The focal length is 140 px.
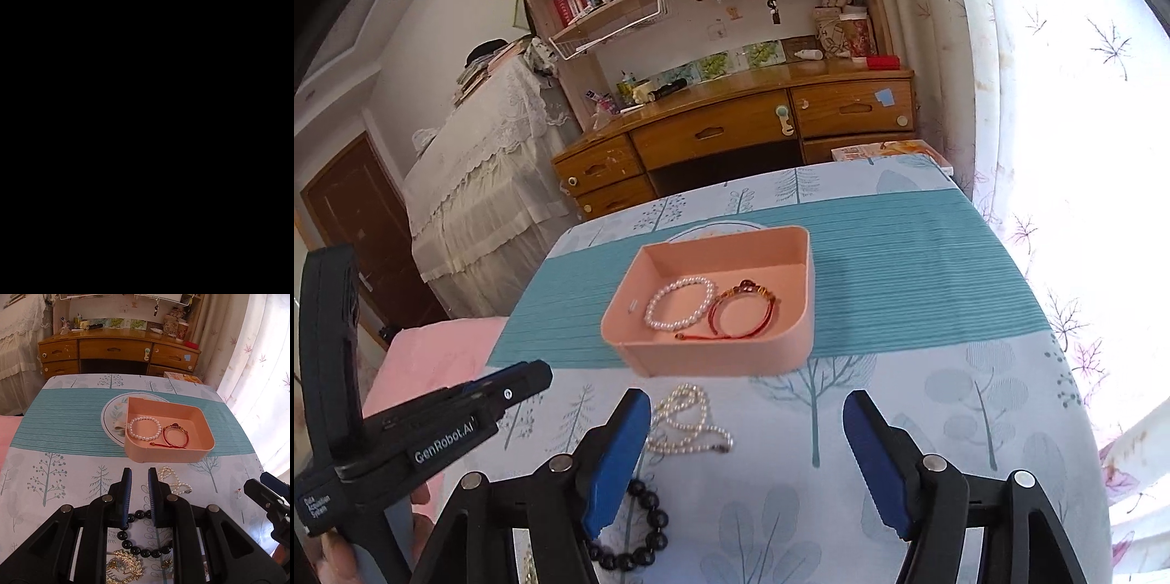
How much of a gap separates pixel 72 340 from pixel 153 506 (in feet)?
3.337

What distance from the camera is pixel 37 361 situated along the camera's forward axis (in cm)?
70.4

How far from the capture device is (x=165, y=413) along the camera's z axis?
32.7 cm

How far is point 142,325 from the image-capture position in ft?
3.300

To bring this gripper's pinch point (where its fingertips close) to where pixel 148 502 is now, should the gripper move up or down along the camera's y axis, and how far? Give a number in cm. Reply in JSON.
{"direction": "down", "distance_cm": 7.2}

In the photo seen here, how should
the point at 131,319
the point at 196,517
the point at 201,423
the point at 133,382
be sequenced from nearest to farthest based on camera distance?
the point at 196,517
the point at 201,423
the point at 133,382
the point at 131,319

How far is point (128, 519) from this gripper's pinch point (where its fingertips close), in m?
0.100

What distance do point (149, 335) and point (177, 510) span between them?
1.145 metres

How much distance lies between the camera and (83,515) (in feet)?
0.214

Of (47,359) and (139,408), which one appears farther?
(47,359)

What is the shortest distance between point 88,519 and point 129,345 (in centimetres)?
93.9

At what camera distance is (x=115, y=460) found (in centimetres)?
24.3

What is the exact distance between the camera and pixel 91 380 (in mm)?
402

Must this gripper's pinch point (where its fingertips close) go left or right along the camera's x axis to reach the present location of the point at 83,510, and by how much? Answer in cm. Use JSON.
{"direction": "left", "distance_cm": 3.2}

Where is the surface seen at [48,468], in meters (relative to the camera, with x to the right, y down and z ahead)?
(-0.177, 0.056, 0.204)

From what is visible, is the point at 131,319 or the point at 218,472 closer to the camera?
the point at 218,472

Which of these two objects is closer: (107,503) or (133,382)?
(107,503)

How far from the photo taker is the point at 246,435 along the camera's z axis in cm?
36.1

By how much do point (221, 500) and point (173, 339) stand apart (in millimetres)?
1129

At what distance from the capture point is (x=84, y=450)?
24.4 cm

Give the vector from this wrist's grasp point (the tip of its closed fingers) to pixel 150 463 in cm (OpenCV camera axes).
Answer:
(1.4, 1.6, 12.1)

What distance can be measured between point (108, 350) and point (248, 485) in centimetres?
96.6

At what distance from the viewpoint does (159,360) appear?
829 millimetres

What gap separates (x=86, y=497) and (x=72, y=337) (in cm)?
95.7

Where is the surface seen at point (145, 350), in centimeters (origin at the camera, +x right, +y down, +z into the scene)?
(0.9, -58.0, 77.0)

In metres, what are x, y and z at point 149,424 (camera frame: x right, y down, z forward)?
(0.010, -0.034, 0.312)

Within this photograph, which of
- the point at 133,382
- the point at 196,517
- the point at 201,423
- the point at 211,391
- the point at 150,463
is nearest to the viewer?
the point at 196,517
